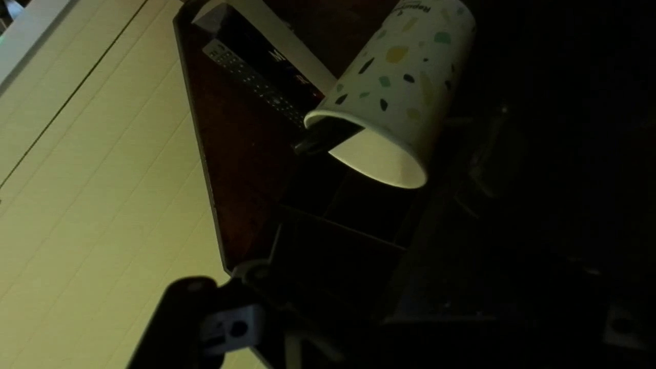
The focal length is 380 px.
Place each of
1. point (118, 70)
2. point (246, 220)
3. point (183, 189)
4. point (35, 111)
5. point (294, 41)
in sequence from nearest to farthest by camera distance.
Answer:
point (294, 41), point (246, 220), point (35, 111), point (118, 70), point (183, 189)

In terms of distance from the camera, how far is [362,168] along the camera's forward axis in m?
0.283

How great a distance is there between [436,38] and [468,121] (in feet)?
0.462

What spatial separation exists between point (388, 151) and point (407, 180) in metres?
0.025

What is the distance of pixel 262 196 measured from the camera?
53.3cm

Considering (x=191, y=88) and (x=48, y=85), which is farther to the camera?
(x=48, y=85)

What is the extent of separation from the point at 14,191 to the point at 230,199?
1.721 feet

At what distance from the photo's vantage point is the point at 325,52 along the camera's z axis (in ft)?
1.243

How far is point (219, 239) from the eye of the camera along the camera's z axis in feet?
1.686

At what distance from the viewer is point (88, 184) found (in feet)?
2.605

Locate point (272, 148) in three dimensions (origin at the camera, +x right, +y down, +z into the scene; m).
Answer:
(-0.082, -0.054, 0.534)

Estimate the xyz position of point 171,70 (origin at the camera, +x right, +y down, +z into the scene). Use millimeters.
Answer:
(-365, -268, 865)

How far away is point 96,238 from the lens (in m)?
0.814

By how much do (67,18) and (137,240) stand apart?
18.78 inches

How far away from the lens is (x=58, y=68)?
0.744 m

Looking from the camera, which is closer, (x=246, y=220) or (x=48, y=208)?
(x=246, y=220)

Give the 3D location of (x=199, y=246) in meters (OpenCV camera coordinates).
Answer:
(-0.332, 0.152, 0.951)

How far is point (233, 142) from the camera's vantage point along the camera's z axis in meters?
0.503

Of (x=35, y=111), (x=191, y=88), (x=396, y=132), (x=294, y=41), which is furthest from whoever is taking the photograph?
(x=35, y=111)

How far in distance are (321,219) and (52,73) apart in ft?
2.172

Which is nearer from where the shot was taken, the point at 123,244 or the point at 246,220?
the point at 246,220

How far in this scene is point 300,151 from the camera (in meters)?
0.254

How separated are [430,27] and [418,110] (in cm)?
5.7
